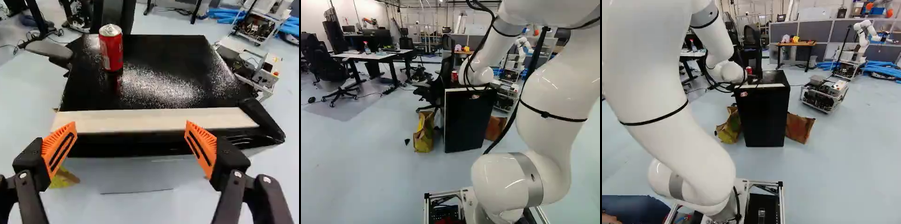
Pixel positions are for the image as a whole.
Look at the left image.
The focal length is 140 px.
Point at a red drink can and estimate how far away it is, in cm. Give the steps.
Pixel: (111, 48)
Edge pixels: (110, 24), (110, 71)
Size in pixels = 71 - 24 = 47 px
Real size ≈ 11.5 cm
Depth = focal length × real size / size in pixels = 140 × 11.5 / 47 = 34.3 cm
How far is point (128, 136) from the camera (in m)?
0.281
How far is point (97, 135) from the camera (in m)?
0.278
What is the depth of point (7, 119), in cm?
114.8
